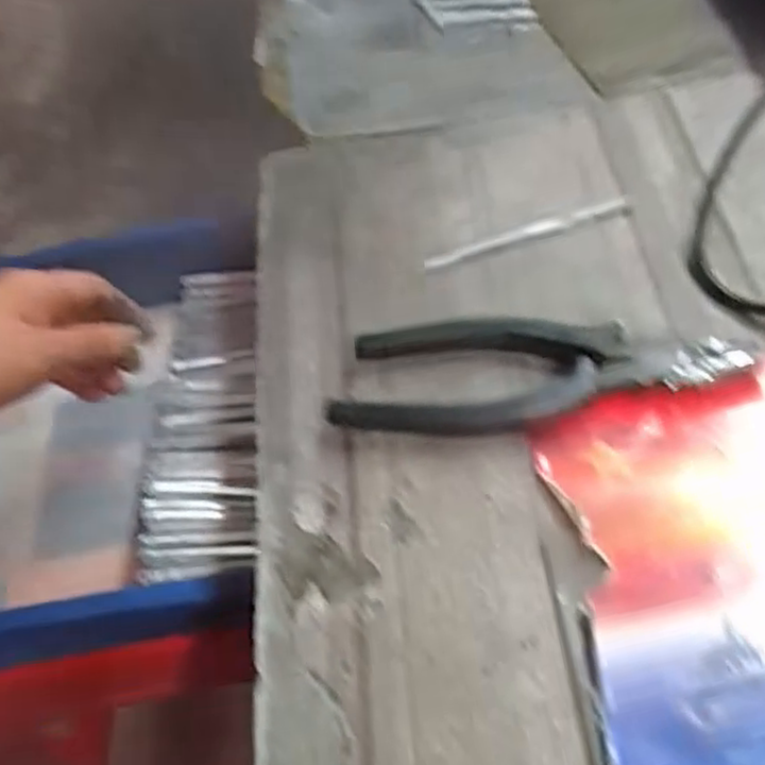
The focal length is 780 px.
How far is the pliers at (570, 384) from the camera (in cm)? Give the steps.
Edge pixels: (333, 400), (740, 373)
Actual span parallel to the image plane ~ 16.4 cm
Span in pixels = sqrt((740 - 333)**2 + (400 - 373)**2) = 408 px
Depth = focal length * actual span / span in pixels = 780 * 16.4 / 408 = 31.4 cm
